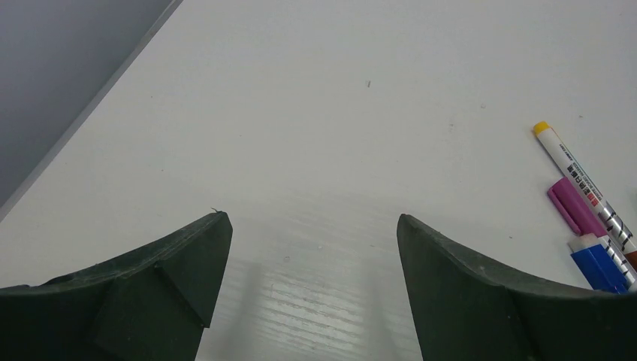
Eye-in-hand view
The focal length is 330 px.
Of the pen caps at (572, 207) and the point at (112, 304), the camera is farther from the pen caps at (572, 207).
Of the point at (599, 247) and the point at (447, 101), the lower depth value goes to the point at (599, 247).
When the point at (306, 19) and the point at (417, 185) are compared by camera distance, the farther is the point at (306, 19).
